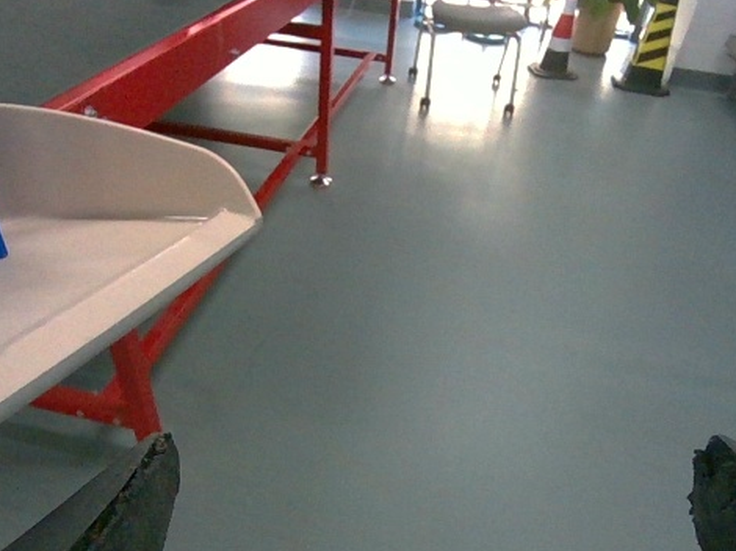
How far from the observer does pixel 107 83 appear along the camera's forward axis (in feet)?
3.081

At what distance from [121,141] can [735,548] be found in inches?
11.62

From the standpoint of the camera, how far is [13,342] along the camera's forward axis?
206 millimetres

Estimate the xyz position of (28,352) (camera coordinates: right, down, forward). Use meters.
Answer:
(-0.111, 0.026, 0.203)

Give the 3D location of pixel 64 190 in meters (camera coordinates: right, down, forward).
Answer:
(-0.149, -0.042, 0.312)

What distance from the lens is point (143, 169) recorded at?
0.303m

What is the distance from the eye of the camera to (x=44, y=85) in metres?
0.913

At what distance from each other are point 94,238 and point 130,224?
1.9cm

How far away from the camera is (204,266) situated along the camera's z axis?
0.268m

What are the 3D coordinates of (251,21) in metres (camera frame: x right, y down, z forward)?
(-0.259, -0.566, 1.427)

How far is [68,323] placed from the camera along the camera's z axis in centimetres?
22.0

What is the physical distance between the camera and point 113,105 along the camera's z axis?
3.137 ft

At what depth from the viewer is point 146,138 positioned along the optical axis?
0.994 feet

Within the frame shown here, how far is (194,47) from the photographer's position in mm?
1175
